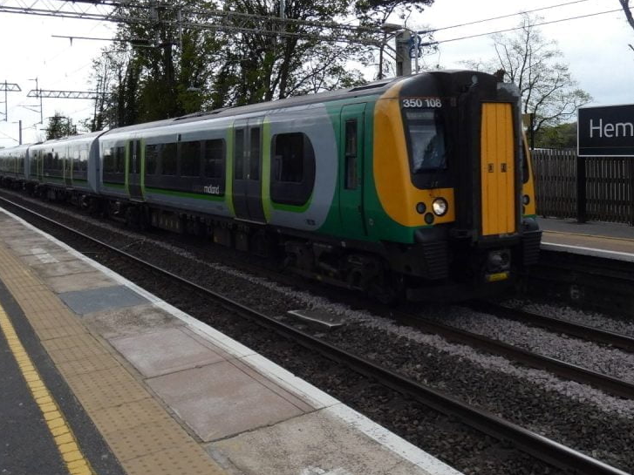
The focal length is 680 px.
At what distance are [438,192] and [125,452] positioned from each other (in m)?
4.71

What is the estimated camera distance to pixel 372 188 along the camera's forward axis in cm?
804

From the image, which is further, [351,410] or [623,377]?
[623,377]

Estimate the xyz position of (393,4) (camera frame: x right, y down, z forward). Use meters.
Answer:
(3.81, -11.53, 33.05)

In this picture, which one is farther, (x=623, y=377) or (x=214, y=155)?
(x=214, y=155)

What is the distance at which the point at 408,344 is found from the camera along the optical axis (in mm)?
7375

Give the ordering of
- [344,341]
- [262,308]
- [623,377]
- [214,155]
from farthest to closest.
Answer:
1. [214,155]
2. [262,308]
3. [344,341]
4. [623,377]

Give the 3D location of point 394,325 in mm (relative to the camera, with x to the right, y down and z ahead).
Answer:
(959, 1080, 8296)

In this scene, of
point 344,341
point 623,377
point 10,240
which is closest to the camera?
point 623,377

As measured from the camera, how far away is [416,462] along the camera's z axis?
4.20m

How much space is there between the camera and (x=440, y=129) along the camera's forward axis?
7.98 meters

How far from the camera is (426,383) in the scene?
625 centimetres

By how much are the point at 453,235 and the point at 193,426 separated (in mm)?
4154

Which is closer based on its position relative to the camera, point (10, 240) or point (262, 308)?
point (262, 308)

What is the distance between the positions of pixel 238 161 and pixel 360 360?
582 centimetres

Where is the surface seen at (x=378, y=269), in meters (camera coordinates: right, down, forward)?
(0.78, 0.41, 8.57)

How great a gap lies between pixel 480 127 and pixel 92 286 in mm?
6158

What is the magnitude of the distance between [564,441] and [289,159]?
6051 millimetres

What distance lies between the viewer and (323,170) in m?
9.03

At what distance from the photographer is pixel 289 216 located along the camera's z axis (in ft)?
32.9

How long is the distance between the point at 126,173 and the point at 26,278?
779cm

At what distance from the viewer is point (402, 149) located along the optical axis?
765 cm

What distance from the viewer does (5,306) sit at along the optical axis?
8.99 meters
